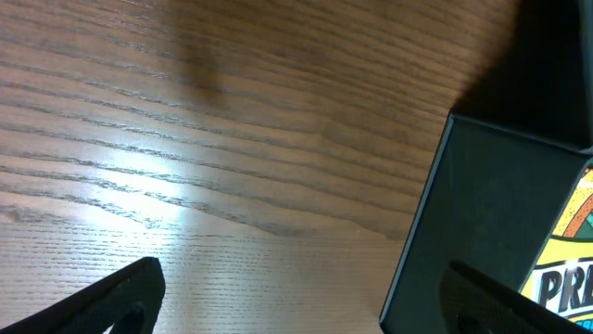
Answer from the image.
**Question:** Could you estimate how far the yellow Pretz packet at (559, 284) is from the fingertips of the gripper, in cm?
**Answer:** 14.6

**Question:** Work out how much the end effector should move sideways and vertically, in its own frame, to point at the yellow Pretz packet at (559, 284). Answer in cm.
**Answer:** right: 13.2, down: 4.7

